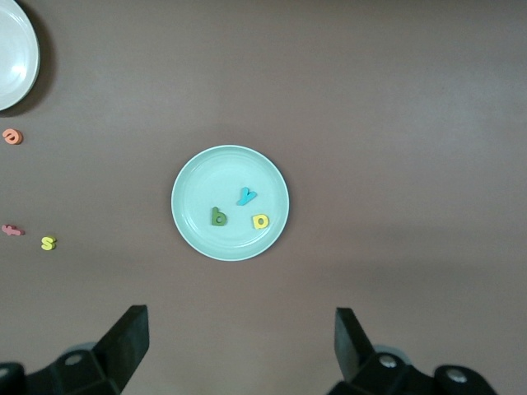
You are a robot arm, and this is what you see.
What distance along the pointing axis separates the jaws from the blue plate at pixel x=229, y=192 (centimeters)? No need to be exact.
40 cm
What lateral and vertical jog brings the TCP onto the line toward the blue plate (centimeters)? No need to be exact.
left: 5 cm, up: 2 cm
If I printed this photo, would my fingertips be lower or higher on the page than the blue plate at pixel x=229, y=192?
lower
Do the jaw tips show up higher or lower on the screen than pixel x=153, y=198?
lower
